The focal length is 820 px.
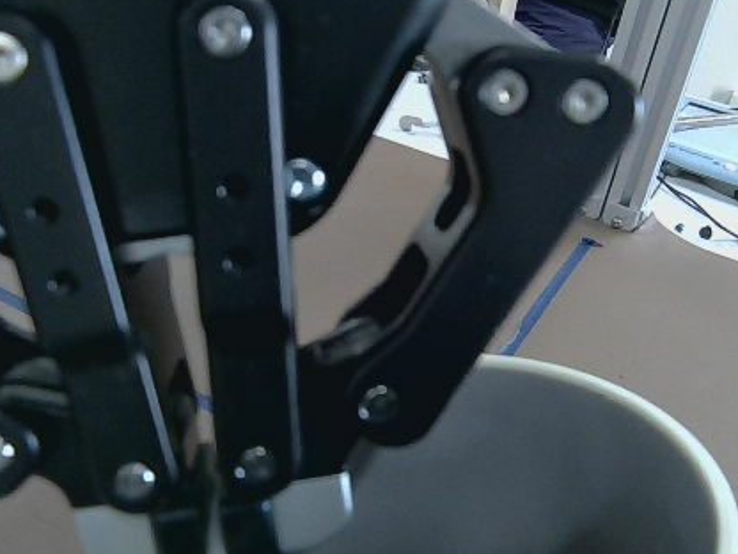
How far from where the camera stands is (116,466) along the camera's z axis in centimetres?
10.0

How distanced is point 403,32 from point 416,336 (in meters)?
0.035

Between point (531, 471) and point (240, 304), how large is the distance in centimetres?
8.5

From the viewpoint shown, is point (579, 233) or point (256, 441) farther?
point (579, 233)

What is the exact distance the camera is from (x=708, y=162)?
103.4 centimetres

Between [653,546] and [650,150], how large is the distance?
57.3cm

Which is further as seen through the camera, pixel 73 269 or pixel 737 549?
pixel 737 549

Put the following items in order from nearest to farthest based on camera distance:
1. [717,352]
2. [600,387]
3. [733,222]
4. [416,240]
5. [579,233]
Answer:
[416,240], [600,387], [717,352], [579,233], [733,222]

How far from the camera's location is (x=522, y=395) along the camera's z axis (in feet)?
0.481

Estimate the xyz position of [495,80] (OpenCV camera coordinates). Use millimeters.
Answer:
(13, -21, 87)

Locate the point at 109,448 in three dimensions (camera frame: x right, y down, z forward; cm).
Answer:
(-3.1, 2.1, 9.8)

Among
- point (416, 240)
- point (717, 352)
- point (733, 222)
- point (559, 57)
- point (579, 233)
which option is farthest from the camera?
point (733, 222)

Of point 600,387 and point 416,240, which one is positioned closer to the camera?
point 416,240

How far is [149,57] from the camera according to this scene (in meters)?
0.083

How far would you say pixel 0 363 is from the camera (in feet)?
0.346

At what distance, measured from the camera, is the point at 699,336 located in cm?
60.5

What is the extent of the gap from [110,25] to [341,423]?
0.054 m

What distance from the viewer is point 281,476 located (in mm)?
105

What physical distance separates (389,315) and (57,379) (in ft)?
0.141

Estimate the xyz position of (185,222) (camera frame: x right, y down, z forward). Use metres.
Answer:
(-0.021, -0.006, 0.091)

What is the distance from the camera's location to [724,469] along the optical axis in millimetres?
495

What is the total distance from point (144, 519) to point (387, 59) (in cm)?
6.5

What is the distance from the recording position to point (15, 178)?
0.084 m
